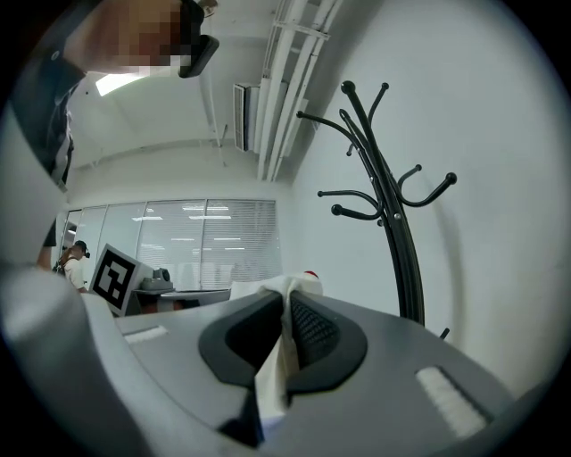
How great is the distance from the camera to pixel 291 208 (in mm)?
2129

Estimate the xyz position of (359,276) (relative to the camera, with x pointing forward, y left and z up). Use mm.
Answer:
(798, -472, -342)

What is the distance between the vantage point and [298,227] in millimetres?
1928

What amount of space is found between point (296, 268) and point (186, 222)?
170.7 cm

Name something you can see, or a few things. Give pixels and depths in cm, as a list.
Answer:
- coat stand (393, 223): 22.9 cm

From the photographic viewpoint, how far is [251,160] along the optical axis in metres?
2.30

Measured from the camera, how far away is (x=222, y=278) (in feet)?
5.13

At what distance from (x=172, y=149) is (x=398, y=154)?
11.412ft

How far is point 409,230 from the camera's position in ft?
0.71

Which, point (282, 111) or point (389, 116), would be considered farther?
point (282, 111)

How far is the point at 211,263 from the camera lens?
1594mm

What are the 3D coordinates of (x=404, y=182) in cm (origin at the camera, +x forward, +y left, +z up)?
(50.4, -55.3, 19.9)

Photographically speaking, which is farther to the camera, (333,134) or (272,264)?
(272,264)

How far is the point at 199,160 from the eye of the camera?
2069mm

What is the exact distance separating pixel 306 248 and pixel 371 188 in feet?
3.63

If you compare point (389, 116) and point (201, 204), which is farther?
point (201, 204)

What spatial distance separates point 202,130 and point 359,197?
2605 mm

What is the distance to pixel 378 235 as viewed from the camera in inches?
26.35
